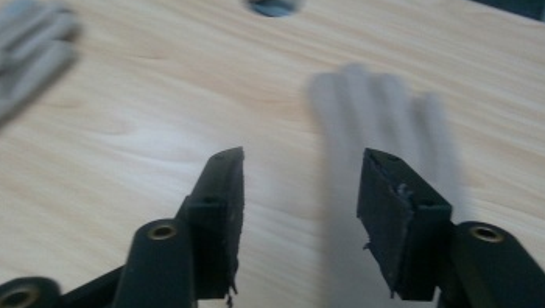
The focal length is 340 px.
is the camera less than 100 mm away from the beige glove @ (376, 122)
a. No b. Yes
a.
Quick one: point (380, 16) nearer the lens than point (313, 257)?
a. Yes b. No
b.
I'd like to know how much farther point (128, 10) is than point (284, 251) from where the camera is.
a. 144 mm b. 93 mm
b.
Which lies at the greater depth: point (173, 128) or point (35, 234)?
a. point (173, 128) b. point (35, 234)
a.
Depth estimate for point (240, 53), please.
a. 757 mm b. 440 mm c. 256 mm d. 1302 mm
c.
